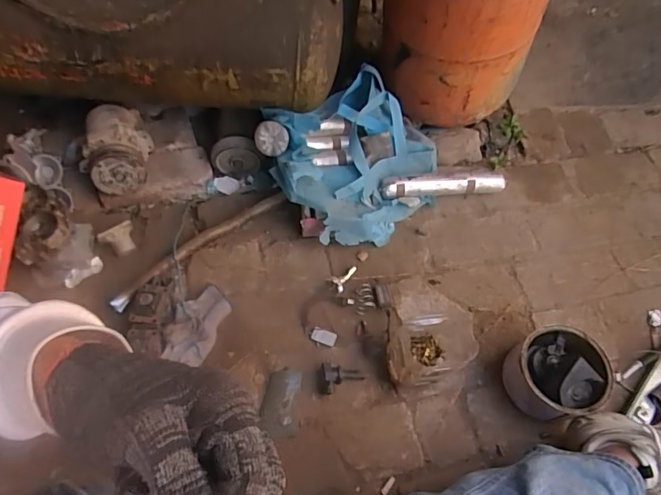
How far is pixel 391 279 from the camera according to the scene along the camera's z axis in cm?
94.1

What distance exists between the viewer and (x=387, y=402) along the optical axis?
82.9cm

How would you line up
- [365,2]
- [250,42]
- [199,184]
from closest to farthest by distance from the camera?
1. [250,42]
2. [199,184]
3. [365,2]

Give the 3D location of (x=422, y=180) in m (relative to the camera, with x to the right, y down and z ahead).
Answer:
(0.193, -0.138, 1.017)

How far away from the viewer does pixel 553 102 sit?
120.7 cm

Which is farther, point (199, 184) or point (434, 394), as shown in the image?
point (199, 184)

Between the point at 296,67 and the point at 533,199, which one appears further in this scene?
the point at 533,199

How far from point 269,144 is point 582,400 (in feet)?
2.320

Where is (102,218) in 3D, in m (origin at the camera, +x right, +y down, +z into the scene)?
(-0.476, -0.057, 0.989)

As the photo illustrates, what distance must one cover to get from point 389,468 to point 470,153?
27.56 inches

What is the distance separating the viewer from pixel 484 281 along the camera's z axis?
3.125 feet

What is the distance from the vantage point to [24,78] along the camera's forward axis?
85.0cm

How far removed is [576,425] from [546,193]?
51.2 cm

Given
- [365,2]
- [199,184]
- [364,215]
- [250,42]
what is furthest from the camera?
[365,2]

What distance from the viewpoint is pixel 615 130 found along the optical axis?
117.2 centimetres

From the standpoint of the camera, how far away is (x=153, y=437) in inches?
8.24

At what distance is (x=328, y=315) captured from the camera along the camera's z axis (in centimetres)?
90.1

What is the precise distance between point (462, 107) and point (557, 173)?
279 mm

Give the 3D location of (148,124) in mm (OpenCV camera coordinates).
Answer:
(-412, -274, 1088)

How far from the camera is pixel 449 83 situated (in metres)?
0.969

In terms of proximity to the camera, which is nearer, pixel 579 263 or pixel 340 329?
pixel 340 329

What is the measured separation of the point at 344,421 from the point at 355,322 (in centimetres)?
18.5

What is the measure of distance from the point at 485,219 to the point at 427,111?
0.264 m
